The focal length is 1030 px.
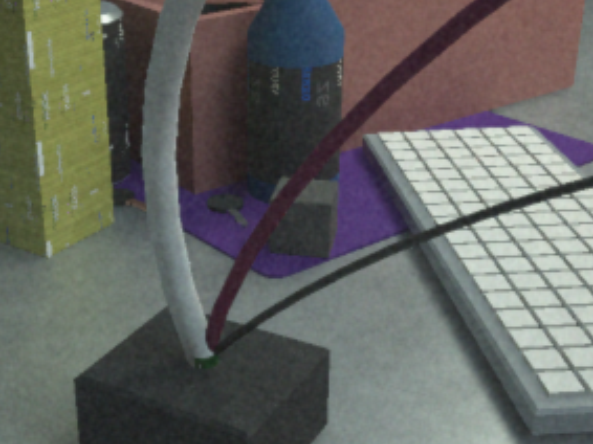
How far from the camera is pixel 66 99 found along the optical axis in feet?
1.967

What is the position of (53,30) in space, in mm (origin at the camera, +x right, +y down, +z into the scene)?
(-139, -110, 577)

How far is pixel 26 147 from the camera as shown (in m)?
0.593

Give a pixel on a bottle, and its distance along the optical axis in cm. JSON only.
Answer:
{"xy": [292, 74], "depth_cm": 65.2}

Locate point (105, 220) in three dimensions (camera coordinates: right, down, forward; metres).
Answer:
(-0.124, -0.001, 0.659)

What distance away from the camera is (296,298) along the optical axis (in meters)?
0.408

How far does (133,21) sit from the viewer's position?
0.713 m

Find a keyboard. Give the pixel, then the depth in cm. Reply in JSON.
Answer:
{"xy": [579, 294], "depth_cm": 55.2}

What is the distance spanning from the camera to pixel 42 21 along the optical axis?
56.9 centimetres

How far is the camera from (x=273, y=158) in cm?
67.8

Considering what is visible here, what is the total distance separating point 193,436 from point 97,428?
0.051m

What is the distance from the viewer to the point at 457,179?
2.281 ft

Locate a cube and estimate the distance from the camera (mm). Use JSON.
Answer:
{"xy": [306, 220], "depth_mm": 612}

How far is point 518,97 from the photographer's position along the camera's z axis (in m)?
0.895
